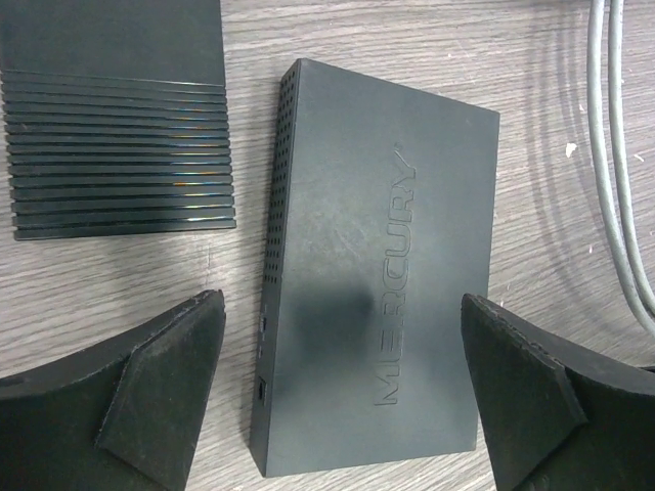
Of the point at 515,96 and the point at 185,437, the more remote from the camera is the point at 515,96.
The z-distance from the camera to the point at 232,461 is 182 mm.
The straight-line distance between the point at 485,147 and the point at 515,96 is 63 mm.
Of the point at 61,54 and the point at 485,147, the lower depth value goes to the point at 61,54.
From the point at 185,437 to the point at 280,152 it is 109 mm.
